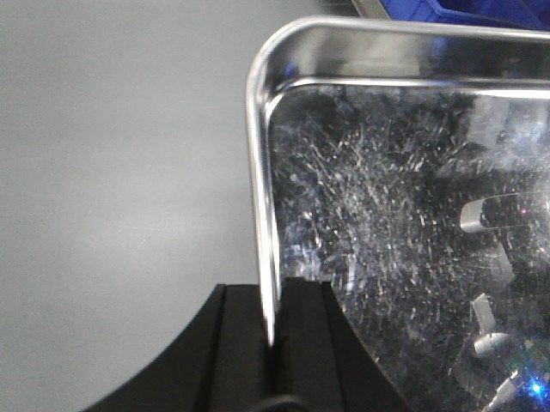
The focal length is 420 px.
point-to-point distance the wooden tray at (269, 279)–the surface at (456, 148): Wooden tray not visible
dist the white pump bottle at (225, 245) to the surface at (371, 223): Not visible
